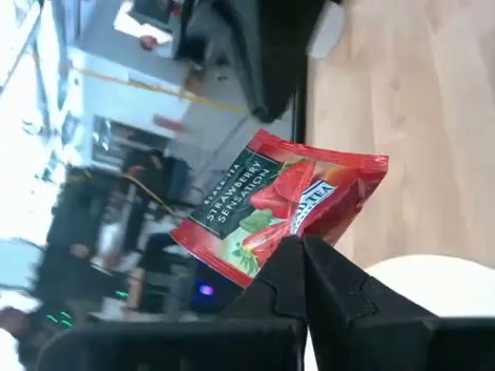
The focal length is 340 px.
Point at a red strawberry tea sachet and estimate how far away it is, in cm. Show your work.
Position in the image: (294, 188)
Edges: (222, 273), (328, 150)
Apparent size = √((328 − 222)² + (273 − 150)²) = 162 px
Actual size ≈ 6.3 cm
Depth = focal length × actual size / apparent size = 340 × 6.3 / 162 = 13.2 cm
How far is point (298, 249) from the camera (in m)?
0.093
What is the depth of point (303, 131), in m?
0.587
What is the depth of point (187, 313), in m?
2.804
